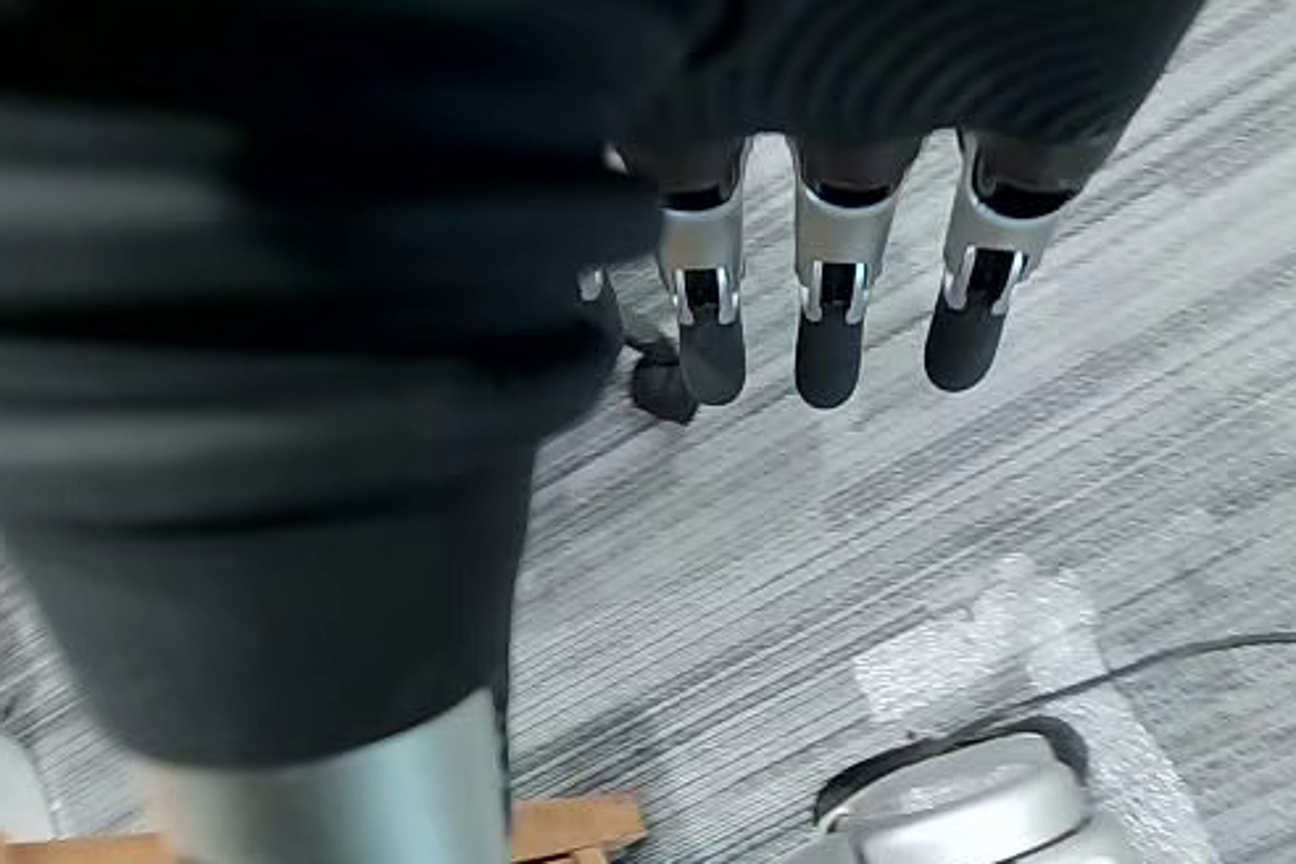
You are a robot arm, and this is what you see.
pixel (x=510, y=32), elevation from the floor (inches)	24
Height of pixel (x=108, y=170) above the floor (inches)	24
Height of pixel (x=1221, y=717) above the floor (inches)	0
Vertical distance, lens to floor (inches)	25
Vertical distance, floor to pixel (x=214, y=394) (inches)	24
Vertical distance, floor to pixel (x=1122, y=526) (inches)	0
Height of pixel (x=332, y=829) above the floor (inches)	23
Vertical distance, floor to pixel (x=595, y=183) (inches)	24
